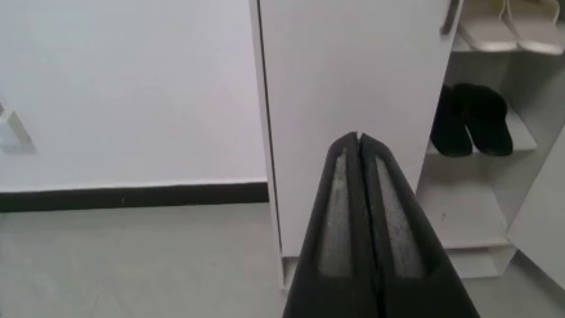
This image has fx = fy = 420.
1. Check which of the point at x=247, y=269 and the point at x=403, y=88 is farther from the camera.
point at x=247, y=269
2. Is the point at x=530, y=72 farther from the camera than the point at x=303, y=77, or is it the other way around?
point at x=530, y=72
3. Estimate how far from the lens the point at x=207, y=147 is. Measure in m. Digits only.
0.924
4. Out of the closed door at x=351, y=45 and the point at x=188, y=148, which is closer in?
closed door at x=351, y=45
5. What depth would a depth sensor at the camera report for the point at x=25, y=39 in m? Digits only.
0.761
